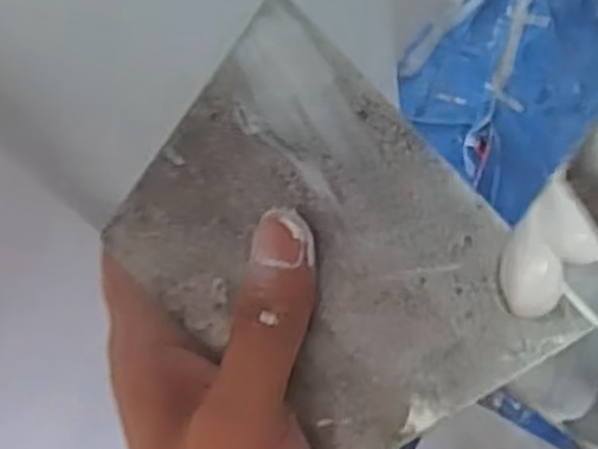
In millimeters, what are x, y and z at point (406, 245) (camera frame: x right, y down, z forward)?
(34, 7, 280)

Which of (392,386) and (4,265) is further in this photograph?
(4,265)

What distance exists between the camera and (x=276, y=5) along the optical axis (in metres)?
0.290

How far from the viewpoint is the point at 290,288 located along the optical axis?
27.6cm

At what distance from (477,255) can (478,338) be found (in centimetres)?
2.6

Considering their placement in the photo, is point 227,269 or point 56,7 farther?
point 56,7

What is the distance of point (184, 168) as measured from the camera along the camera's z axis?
29.7cm

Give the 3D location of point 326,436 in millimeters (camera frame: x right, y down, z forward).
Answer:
(9, 68, 285)

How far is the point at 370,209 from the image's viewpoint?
0.284 metres

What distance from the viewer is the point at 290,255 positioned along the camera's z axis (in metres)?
0.278

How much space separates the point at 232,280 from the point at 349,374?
0.049m

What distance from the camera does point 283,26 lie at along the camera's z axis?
29.0 centimetres

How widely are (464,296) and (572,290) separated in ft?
0.108

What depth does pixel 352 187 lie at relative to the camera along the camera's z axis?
28.6cm

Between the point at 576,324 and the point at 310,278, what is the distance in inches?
3.22

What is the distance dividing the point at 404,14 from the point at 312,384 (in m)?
2.423

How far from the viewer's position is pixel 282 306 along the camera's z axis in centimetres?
27.3

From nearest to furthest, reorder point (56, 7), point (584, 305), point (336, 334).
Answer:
point (584, 305) < point (336, 334) < point (56, 7)

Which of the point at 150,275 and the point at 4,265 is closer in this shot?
the point at 150,275

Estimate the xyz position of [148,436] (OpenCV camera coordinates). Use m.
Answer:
(-0.046, 0.065, 0.279)

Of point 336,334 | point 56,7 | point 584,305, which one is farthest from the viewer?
point 56,7

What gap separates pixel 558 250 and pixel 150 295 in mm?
132

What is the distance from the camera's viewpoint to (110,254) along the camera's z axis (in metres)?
0.300
